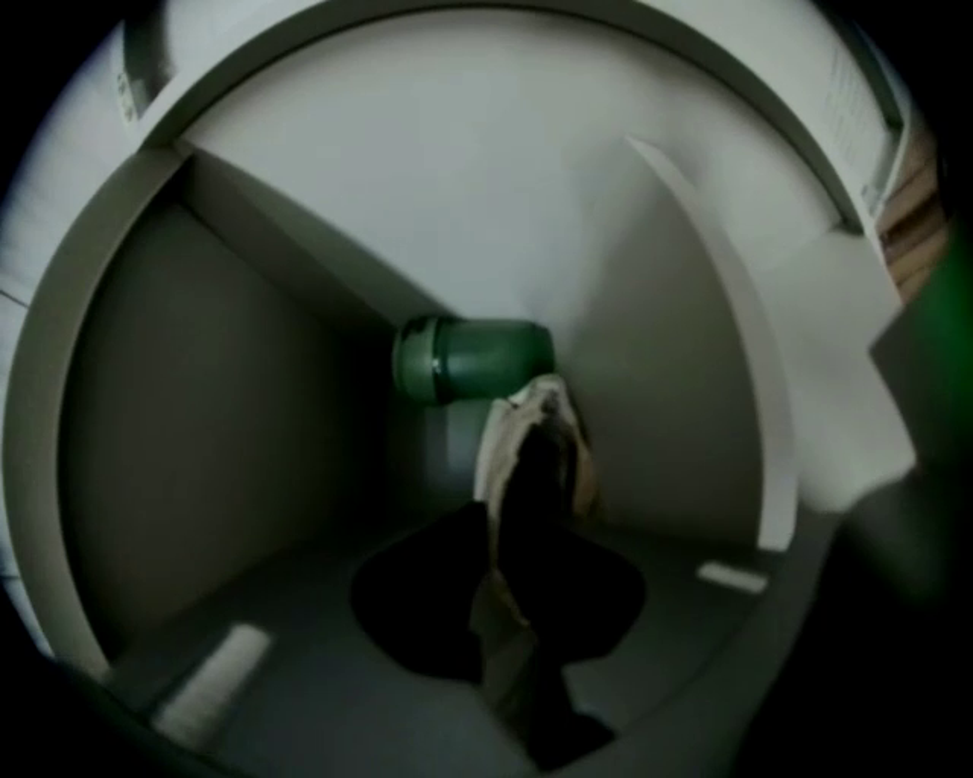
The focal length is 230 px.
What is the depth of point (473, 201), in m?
0.105
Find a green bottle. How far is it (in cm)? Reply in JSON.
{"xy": [470, 357], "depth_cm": 19.1}
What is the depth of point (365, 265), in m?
0.141
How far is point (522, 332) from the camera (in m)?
0.195
